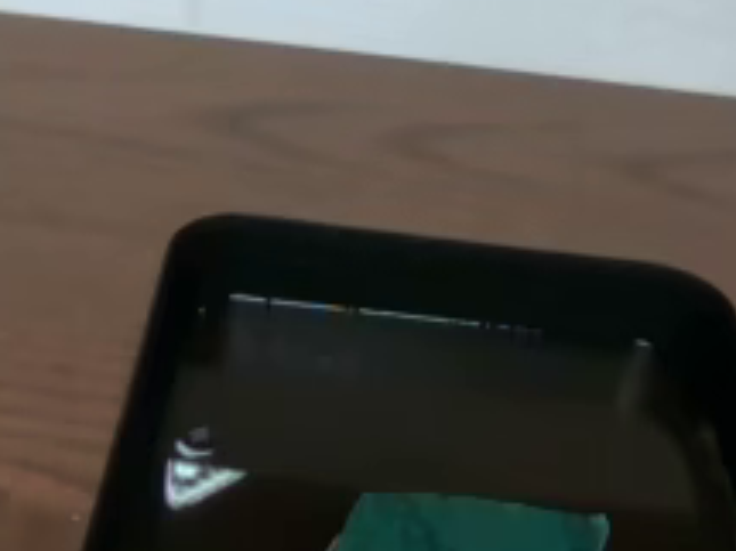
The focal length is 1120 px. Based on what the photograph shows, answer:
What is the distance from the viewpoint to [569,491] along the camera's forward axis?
1.104 feet

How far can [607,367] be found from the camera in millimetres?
388

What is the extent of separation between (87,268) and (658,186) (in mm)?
269

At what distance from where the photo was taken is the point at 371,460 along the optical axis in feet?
1.102

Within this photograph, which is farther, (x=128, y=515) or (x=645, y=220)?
(x=645, y=220)

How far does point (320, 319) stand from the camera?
386mm

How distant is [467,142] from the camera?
1.753 feet

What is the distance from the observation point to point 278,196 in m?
0.469

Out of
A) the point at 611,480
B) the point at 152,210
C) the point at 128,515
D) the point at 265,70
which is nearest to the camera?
the point at 128,515

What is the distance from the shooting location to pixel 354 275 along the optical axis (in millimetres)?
385

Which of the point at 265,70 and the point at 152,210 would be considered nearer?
the point at 152,210

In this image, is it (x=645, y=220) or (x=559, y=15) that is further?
(x=559, y=15)

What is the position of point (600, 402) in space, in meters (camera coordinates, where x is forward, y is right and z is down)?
(0.373, 0.077, 0.042)

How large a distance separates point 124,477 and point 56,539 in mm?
26

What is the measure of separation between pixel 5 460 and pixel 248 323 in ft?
0.302

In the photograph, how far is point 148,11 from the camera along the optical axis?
586 millimetres

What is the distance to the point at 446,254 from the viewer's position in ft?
1.248

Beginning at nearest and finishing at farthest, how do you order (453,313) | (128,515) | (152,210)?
1. (128,515)
2. (453,313)
3. (152,210)

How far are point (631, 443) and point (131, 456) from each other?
6.17 inches

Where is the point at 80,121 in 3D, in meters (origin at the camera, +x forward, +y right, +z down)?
(0.500, -0.131, -0.070)

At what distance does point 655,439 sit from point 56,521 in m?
0.187

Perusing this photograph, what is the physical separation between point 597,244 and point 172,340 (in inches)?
7.86

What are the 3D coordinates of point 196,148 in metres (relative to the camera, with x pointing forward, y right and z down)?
(0.493, -0.076, -0.057)
